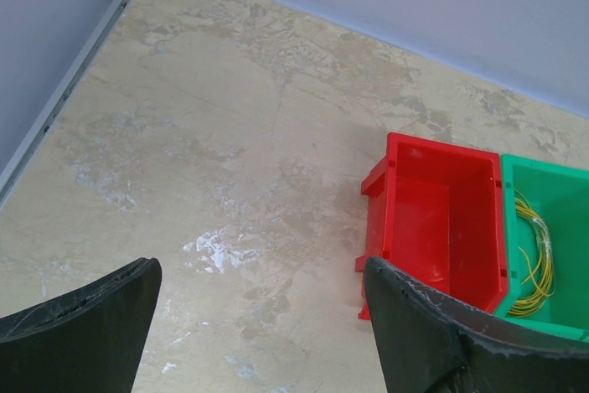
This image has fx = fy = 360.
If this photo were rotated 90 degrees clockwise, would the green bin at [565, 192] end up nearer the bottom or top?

bottom

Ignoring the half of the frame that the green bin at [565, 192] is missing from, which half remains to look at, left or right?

right

